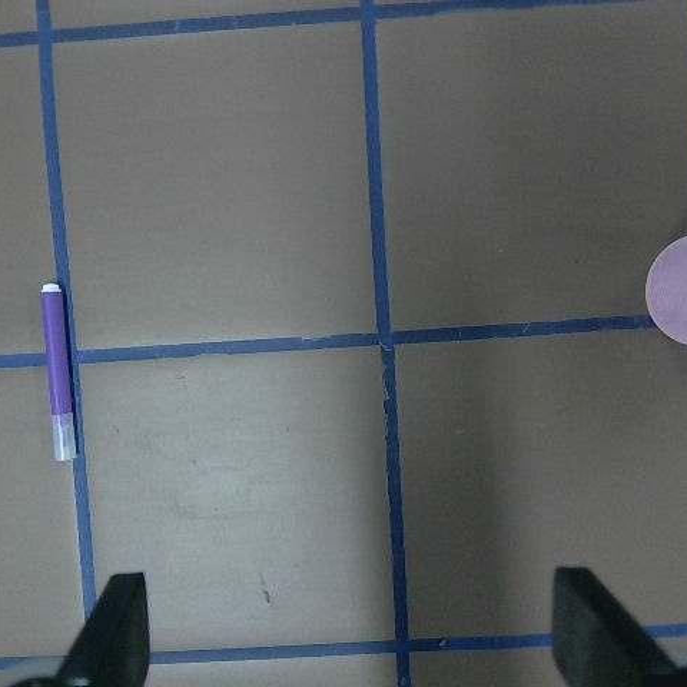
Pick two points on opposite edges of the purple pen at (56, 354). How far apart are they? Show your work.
Real size: about 13.5 cm
Opposite edges: (51, 283), (65, 460)
Size in pixels = sqrt((65 - 51)^2 + (460 - 283)^2) = 178 px
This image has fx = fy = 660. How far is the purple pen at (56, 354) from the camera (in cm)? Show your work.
Depth = focal length * real size / size in pixels = 660 * 13.5 / 178 = 50.1 cm
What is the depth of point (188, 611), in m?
0.518
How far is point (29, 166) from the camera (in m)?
0.499
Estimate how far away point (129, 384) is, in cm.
50.8
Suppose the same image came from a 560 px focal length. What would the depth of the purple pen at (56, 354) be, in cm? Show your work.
Depth = focal length * real size / size in pixels = 560 * 13.5 / 178 = 42.5 cm
